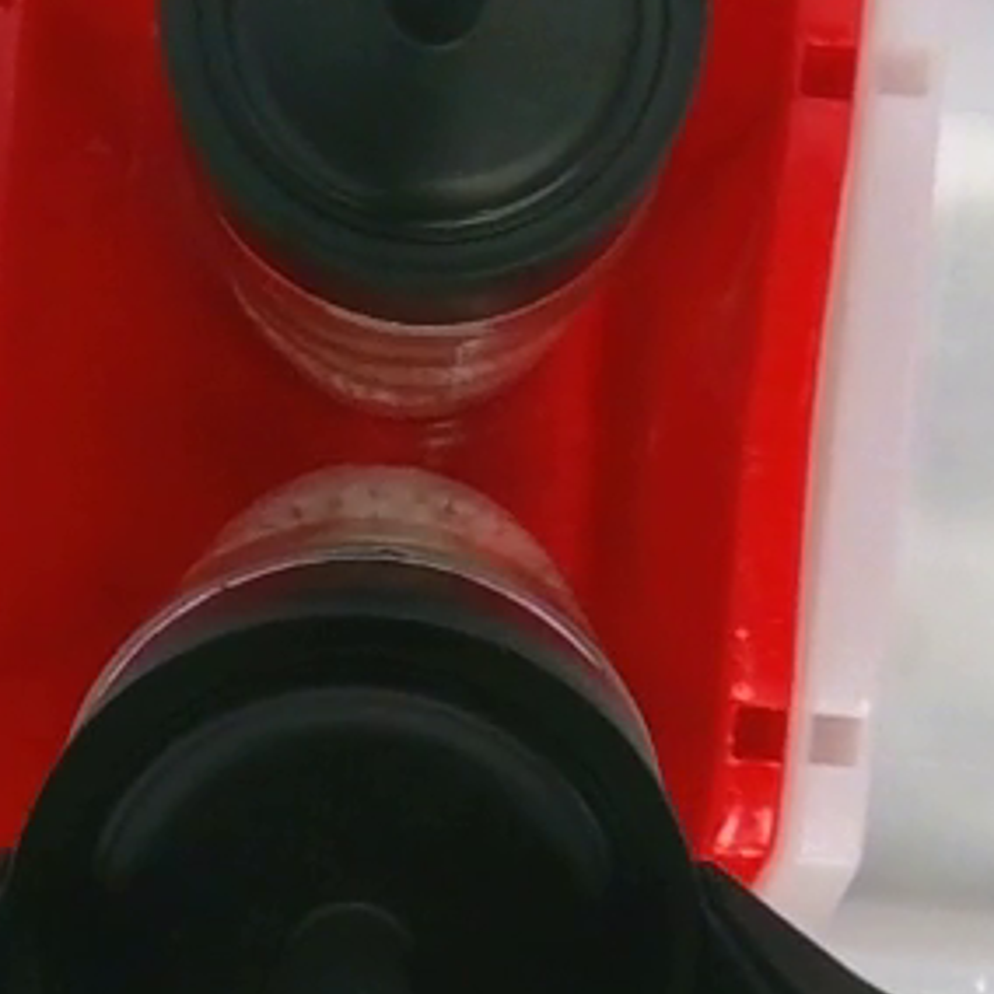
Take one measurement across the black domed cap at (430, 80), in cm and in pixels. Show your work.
Physical size: about 5.8 cm
Edges: (173, 80), (694, 80)
Size in the image = 694 - 173 = 521 px
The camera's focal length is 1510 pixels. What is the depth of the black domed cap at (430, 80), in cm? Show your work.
Distance = focal length * physical size / size in the image = 1510 * 5.8 / 521 = 16.8 cm
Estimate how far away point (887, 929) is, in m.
0.265
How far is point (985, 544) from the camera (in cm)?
27.8
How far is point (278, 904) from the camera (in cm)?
12.8
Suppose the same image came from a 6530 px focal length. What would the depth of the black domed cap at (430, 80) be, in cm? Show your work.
Distance = focal length * physical size / size in the image = 6530 * 5.8 / 521 = 72.7 cm
